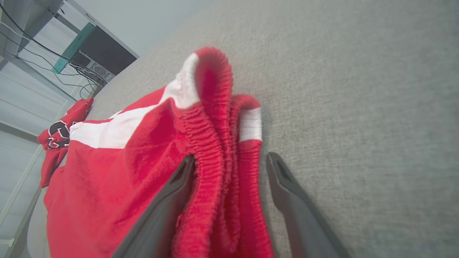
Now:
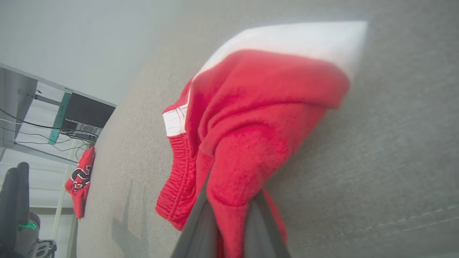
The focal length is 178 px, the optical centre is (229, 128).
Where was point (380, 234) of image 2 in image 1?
out of view
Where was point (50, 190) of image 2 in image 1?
[41, 117]
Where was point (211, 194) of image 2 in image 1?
moved
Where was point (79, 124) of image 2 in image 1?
[91, 61]
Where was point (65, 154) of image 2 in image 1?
[67, 89]
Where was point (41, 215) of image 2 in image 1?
[23, 140]
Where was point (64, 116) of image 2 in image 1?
[78, 47]
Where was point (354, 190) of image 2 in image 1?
out of view
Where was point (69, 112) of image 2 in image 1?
[86, 45]
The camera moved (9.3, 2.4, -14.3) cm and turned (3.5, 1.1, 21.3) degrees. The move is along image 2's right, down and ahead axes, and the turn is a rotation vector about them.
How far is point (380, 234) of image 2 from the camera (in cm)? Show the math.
In image 1: out of view, so can't triangulate
Depth ≈ 9.3 cm
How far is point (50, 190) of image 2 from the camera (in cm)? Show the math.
In image 1: (41, 117)
Lens distortion: too large to triangulate
Depth ≈ 143.3 cm
